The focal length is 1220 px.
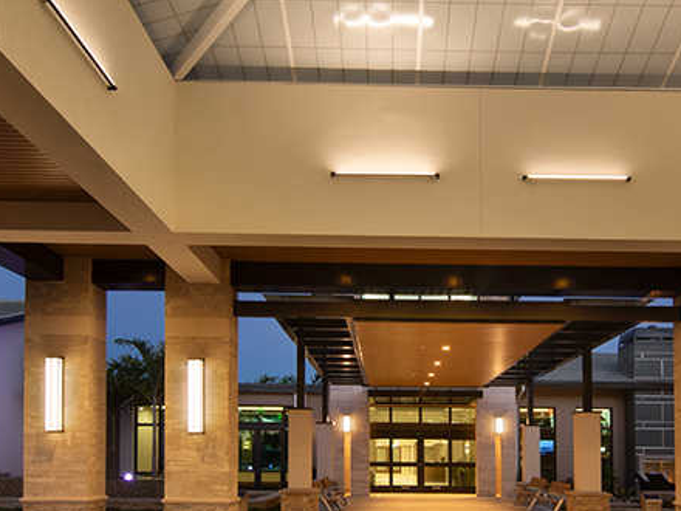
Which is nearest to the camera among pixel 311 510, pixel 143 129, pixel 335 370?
pixel 143 129

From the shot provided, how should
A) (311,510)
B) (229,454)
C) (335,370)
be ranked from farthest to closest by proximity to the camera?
(335,370) → (311,510) → (229,454)

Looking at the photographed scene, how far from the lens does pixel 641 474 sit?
38082mm

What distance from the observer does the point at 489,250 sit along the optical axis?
17327mm

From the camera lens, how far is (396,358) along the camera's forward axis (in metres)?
33.5

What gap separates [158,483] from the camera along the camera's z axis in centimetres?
3066

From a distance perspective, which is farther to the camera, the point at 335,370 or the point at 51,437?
the point at 335,370

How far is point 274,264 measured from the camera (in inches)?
827

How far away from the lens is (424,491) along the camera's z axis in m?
46.2

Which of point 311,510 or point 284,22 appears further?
point 311,510

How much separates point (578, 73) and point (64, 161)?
685 cm

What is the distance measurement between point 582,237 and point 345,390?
31.4 metres

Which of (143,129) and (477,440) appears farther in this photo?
(477,440)

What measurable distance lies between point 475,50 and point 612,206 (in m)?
2.71

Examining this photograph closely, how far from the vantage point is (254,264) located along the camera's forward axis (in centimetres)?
2091

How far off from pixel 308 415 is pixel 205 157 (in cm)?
1457

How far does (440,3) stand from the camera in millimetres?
14153

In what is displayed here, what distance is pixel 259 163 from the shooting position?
1586 centimetres

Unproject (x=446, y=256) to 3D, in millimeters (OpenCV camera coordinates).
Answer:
(1679, 6, 19197)

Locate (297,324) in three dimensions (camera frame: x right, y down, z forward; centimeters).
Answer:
(-88, 148, 2761)

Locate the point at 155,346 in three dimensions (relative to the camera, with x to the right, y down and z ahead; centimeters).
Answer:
(-652, 316, 4591)

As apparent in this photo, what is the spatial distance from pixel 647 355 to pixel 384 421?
10.2 m

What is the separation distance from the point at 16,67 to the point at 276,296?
46.1 feet
